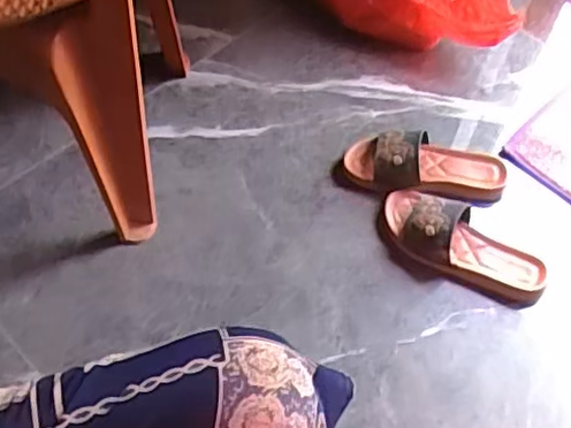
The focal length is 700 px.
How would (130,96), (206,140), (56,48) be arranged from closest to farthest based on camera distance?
(56,48), (130,96), (206,140)

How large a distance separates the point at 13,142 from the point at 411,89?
1.937ft

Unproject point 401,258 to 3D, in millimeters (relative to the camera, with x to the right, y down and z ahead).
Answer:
(150, 57, 904)

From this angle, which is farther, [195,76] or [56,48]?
[195,76]

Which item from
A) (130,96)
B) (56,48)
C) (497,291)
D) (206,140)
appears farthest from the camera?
(206,140)

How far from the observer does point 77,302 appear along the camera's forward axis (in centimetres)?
88.3

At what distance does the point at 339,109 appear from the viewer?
103.4 cm

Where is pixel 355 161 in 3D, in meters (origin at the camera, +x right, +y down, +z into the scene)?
(0.096, -0.072, 0.962)

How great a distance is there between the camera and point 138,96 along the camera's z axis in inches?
31.05

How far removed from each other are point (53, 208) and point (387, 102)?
50.8 centimetres

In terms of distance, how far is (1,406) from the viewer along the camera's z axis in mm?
430

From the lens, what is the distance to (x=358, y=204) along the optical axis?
0.95 m

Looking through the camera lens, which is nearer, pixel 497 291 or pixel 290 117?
pixel 497 291

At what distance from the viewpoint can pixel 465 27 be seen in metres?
1.06

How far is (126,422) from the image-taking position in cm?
42.0

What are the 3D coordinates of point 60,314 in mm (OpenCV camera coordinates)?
(-280, 125, 875)

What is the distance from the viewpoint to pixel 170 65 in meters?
1.08

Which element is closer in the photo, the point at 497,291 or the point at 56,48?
the point at 56,48

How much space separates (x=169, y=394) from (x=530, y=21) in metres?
1.10

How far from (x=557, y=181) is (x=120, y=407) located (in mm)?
767

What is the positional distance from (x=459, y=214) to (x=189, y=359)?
54.1 centimetres

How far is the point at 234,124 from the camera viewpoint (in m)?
1.02

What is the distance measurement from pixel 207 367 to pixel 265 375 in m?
0.04
